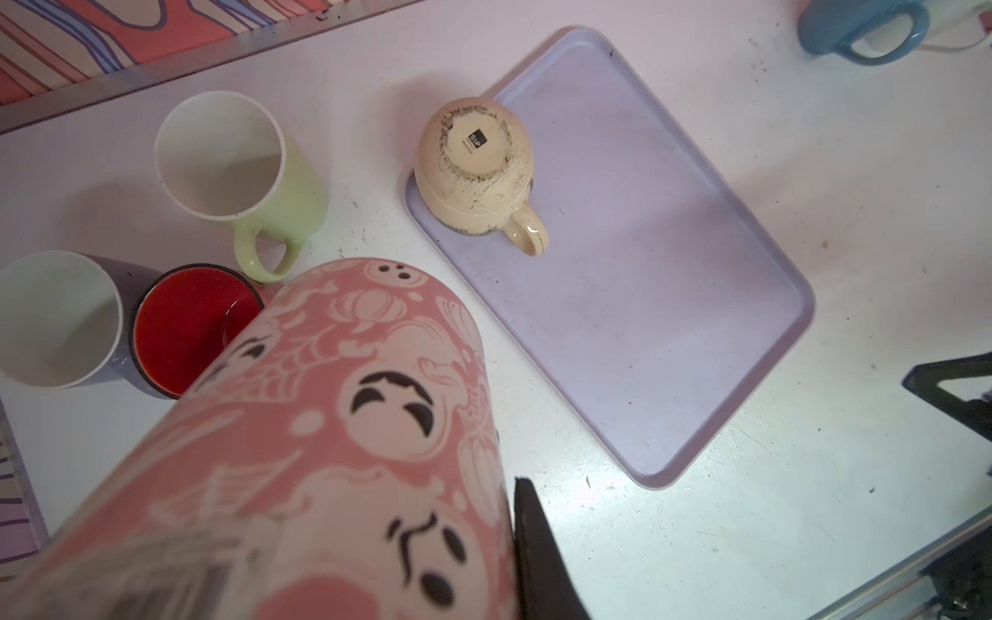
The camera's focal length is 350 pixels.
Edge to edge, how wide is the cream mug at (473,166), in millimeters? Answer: 92 mm
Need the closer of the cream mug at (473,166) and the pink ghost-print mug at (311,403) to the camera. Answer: the pink ghost-print mug
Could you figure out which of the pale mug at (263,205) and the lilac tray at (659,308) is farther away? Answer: the lilac tray
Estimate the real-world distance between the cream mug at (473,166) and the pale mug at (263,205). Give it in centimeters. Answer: 14.4 cm
